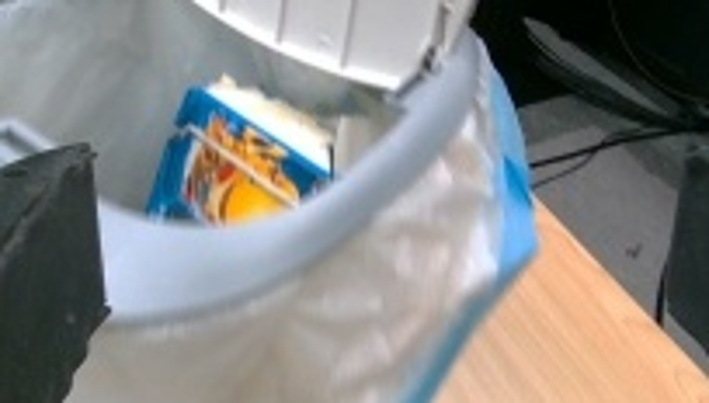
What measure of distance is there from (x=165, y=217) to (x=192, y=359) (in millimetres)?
143

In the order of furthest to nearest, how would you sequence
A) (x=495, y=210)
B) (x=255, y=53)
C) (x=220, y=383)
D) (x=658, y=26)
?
1. (x=658, y=26)
2. (x=255, y=53)
3. (x=495, y=210)
4. (x=220, y=383)

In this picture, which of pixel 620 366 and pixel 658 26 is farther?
pixel 658 26

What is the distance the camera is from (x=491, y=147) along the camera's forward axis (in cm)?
26.0

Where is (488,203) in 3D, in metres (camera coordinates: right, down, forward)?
(0.044, 0.000, 0.252)

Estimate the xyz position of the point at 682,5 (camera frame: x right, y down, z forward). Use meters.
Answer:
(0.686, -0.412, 1.577)

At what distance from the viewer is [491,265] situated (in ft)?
0.808

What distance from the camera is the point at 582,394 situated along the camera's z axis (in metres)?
0.465

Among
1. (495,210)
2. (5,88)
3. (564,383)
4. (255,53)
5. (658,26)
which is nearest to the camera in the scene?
(495,210)

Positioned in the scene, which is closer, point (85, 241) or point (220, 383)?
point (85, 241)

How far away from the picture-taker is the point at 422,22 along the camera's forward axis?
0.266 meters

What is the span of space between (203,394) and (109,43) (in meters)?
0.192

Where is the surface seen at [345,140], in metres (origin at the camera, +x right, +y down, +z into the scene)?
(-0.004, -0.027, 0.325)

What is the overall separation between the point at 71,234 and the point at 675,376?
0.469m

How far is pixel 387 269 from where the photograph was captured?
22.3 centimetres

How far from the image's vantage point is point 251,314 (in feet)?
0.641

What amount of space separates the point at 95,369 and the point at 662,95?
172.9 centimetres

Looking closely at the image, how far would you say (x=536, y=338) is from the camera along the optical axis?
49.0 cm

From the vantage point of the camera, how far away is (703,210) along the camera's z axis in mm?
87

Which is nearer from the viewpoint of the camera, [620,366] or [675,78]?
[620,366]

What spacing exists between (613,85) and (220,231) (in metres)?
1.680

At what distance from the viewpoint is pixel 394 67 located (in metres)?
0.285

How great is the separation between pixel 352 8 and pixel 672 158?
5.118 ft
